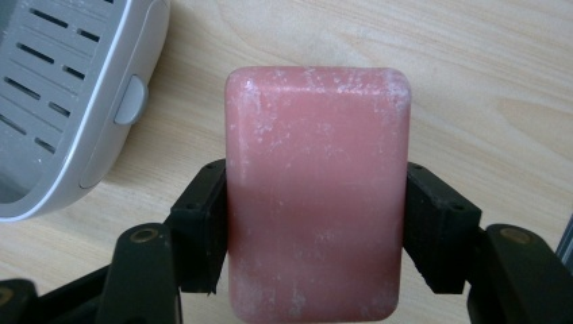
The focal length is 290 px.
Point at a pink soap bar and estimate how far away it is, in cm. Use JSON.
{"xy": [319, 118], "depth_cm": 7.5}
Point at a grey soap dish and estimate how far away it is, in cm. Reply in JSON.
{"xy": [80, 46], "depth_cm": 12.3}
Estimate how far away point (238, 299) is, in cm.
8.3
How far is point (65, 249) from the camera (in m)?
0.165
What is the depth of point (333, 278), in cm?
8.0
